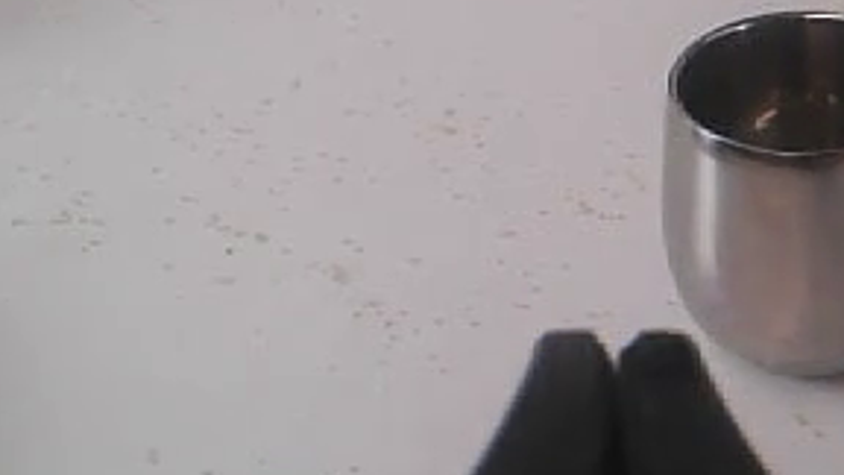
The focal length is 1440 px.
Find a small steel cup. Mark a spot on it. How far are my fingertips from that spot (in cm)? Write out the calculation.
Where the fingertips would meet: at (614, 437), depth ~ 12.0 cm
Small steel cup: at (810, 236), depth ~ 33.8 cm
Ahead = object depth - fingertip depth = 33.8 - 12.0 = 21.8 cm
Right of the fingertips ~ 4.9 cm
Down from the fingertips ~ 1.1 cm
Distance = sqrt(ahead**2 + right**2 + down**2) = sqrt(21.8**2 + 4.9**2 + 1.1**2) = 22.4 cm
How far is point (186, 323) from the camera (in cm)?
40.6
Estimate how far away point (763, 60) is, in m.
0.385
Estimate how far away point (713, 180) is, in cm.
34.3
